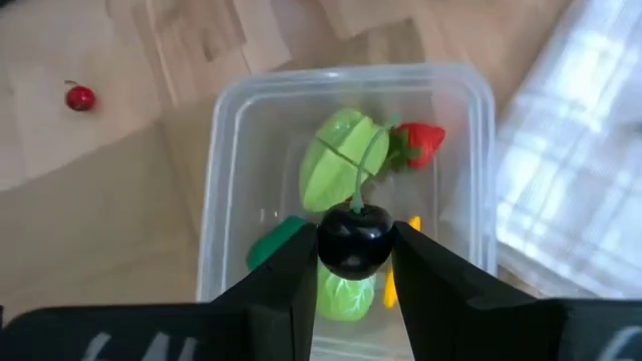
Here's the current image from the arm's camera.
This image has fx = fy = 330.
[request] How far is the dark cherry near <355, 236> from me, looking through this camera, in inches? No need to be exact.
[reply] Approximately 4 in.
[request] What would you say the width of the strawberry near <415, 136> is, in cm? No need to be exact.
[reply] Just about 3 cm.
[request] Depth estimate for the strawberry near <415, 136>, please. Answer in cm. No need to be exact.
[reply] Somewhere near 22 cm.
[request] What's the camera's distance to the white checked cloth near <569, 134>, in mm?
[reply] Roughly 209 mm.
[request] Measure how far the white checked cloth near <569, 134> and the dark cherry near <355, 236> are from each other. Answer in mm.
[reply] That's roughly 192 mm.
